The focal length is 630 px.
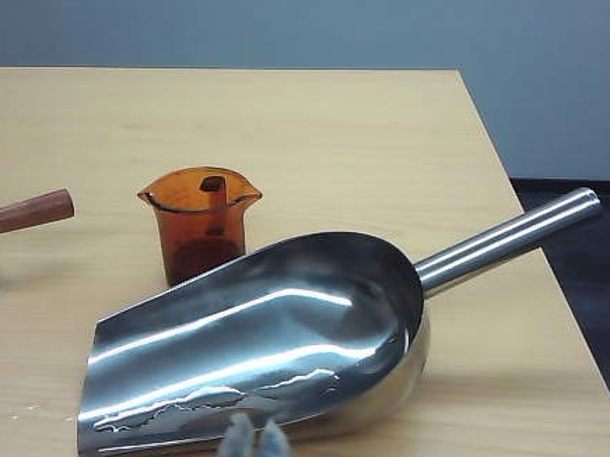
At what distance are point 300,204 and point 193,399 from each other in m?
0.208

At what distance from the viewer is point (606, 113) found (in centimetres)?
184.6

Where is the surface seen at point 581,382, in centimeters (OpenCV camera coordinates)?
(14.0, 7.8, 32.5)

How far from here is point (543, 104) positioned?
1.832m

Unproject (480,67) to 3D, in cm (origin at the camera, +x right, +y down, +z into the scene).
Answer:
(49.6, -45.5, 177.1)

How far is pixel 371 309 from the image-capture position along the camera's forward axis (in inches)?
13.16

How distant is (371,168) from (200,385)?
0.277 m

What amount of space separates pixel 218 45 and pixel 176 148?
4.060 feet

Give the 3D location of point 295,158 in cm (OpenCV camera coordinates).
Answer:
(-0.8, -6.1, 55.3)

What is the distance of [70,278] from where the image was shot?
406 mm

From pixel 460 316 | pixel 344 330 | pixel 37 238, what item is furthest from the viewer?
pixel 37 238

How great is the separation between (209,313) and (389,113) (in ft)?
1.208

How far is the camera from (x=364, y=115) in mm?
639

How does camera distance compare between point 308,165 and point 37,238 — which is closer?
point 37,238

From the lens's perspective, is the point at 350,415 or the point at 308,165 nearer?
the point at 350,415

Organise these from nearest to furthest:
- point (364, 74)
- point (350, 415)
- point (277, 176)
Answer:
point (350, 415)
point (277, 176)
point (364, 74)

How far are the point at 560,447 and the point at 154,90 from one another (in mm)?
568

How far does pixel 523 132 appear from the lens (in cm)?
187.9

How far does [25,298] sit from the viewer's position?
39.0 centimetres

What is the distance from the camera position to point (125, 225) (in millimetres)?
460

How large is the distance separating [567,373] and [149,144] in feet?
1.326

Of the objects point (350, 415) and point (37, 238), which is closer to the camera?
point (350, 415)

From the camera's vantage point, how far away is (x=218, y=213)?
360 mm
